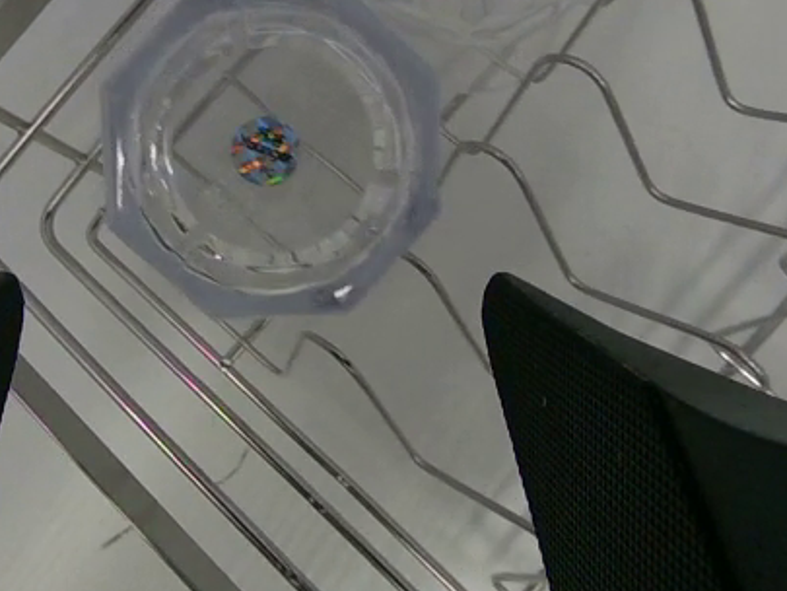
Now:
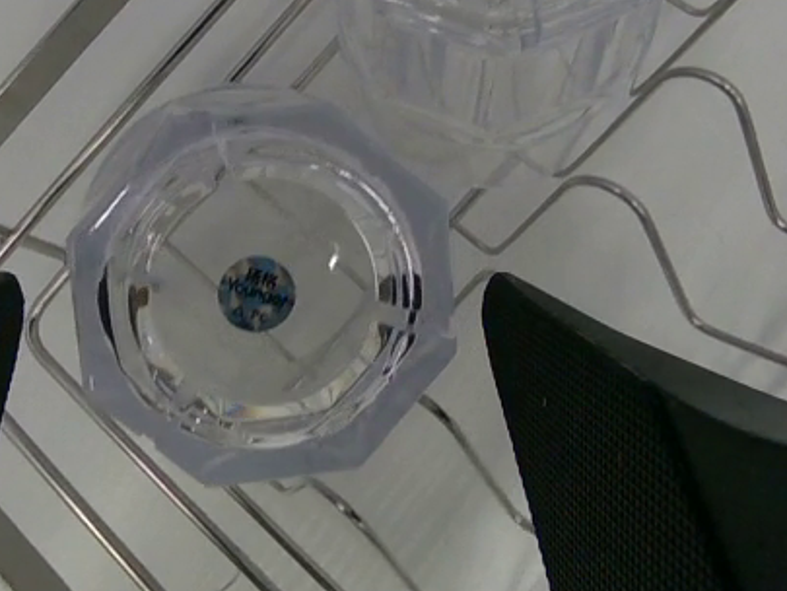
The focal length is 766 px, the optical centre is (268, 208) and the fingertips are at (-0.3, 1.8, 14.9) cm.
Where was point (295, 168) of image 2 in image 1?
[301, 39]
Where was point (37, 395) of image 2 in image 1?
[64, 285]
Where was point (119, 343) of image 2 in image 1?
[141, 194]
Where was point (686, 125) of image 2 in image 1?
[649, 21]
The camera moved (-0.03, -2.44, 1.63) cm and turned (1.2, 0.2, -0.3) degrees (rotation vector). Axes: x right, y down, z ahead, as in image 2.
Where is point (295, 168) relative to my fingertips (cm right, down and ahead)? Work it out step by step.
In image 1: (301, 39)
Lens distortion: small
With the camera's turn undone = (301, 39) rotated by (-1.2, -0.2, 0.3) degrees = (299, 56)
Parallax in y = 56 - 168 = -112 px
Pixels from centre = 56 - 208 = -152 px
Depth = (focal length * move down - pixels from centre * move ahead) / parallax = (766 * (-2.44) - (-152) * 1.63) / (-112) = (-1869.04 - (-247.76)) / (-112) = -1621.28 / (-112) = 14.5 cm
Right of the camera = (x - centre x) * depth / focal length = (295 - 268) * 14.5 / 766 = 0.5 cm
Down from the camera = (y - centre y) * depth / focal length = (168 - 208) * 14.5 / 766 = -0.8 cm
Offset = (right, down, depth) - fingertips = (0.5, -0.8, 14.5) - (-0.3, 1.8, 14.9) = (0.8, -2.6, -0.4) cm
Between the fingers? no
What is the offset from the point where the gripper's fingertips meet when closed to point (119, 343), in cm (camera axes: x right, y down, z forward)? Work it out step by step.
In image 1: (141, 194)
Lens distortion: small
With the camera's turn undone = (141, 194) rotated by (-1.2, -0.2, 0.3) degrees = (138, 209)
Parallax in y = 209 - 343 = -134 px
Pixels from centre = 209 - 208 = 1 px
Depth = (focal length * move down - pixels from centre * move ahead) / parallax = (766 * (-2.44) - 1 * 1.63) / (-134) = (-1869.04 - 1.63) / (-134) = -1870.67 / (-134) = 14.0 cm
Right of the camera = (x - centre x) * depth / focal length = (119 - 268) * 14.0 / 766 = -2.7 cm
Down from the camera = (y - centre y) * depth / focal length = (343 - 208) * 14.0 / 766 = 2.5 cm
Offset = (right, down, depth) - fingertips = (-2.7, 2.5, 14.0) - (-0.3, 1.8, 14.9) = (-2.4, 0.7, -0.9) cm
Between the fingers? maybe
